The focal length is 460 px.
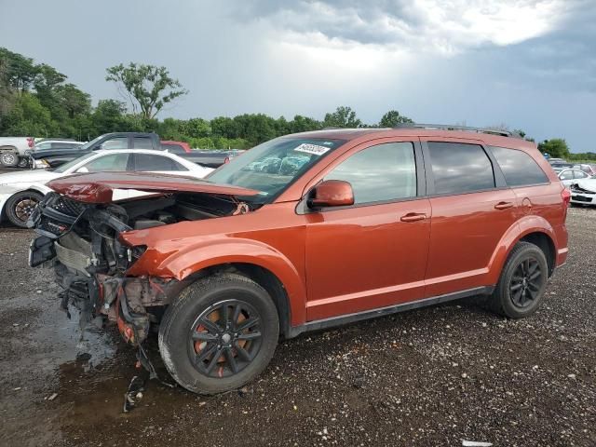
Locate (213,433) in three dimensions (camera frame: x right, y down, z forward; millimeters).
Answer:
(-489, 1217, 2643)

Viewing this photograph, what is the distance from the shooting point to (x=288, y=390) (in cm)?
313

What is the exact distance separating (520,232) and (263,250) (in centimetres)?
262

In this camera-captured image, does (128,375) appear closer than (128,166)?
Yes

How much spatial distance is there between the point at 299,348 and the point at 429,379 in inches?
41.3

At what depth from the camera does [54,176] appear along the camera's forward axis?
8.34m

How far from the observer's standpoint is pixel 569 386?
3.27 meters

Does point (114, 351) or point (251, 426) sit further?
point (114, 351)

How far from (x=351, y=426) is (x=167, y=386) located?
1281 millimetres

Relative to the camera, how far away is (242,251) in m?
2.94

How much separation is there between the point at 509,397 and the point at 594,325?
6.47 feet

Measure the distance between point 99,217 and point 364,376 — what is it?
2181mm

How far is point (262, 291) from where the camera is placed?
3072mm

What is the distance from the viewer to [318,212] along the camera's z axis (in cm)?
323

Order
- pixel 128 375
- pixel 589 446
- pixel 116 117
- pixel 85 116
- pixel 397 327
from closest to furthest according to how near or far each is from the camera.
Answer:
pixel 589 446 < pixel 128 375 < pixel 397 327 < pixel 116 117 < pixel 85 116

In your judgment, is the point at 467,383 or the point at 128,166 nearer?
the point at 467,383

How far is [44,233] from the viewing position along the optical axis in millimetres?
3420

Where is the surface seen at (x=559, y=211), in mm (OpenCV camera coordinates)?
(2625, -117, 4582)

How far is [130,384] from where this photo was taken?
10.3ft

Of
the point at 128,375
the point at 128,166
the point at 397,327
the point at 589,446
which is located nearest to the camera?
the point at 589,446

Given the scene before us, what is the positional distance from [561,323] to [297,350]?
8.84 feet

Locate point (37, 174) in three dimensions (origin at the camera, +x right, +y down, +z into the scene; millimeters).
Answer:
(-4768, -896, 8352)

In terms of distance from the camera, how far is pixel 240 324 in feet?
9.98
